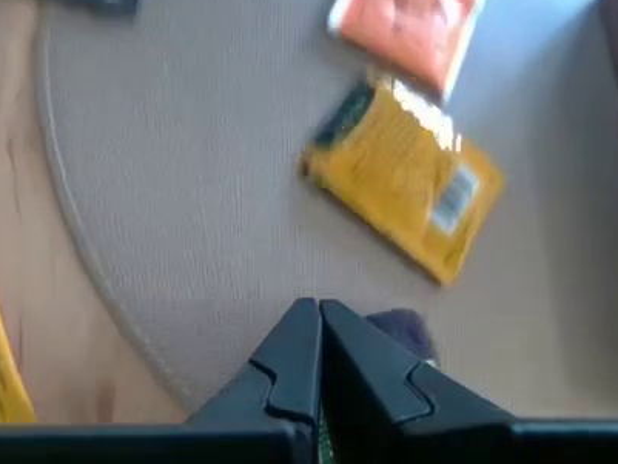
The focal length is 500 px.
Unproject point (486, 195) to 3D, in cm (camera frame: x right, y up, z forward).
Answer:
(7.3, 1.5, 21.3)

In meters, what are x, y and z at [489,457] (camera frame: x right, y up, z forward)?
(0.014, -0.017, 0.039)

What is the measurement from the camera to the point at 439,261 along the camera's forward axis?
0.190 m

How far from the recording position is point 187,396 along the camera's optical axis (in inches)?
5.69

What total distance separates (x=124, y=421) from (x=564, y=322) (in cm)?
17.1

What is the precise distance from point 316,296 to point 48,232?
0.088 meters

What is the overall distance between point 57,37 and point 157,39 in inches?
1.39

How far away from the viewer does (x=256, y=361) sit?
0.240 ft

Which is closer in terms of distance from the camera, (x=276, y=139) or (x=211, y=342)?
(x=211, y=342)

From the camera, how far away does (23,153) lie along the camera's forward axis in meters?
0.152

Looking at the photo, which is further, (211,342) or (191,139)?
(191,139)

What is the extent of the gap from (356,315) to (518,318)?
127mm

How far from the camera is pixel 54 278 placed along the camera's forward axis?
14.3 cm

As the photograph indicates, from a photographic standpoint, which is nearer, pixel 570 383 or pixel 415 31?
pixel 570 383

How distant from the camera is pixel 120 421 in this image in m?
0.136

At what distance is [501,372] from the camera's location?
0.614 feet

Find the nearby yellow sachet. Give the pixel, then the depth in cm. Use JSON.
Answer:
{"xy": [409, 181], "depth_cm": 19.9}

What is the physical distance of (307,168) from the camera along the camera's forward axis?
0.187 metres
